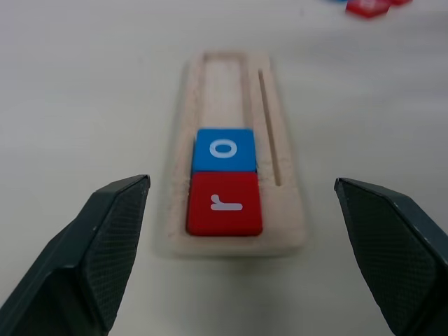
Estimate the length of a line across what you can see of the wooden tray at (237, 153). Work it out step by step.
True span ≈ 7.4 cm
Edges: (168, 153), (292, 153)
Span in pixels = 292 - 168 = 124 px
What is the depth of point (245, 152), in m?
0.147
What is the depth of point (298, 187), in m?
0.149
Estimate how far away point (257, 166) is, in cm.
15.2
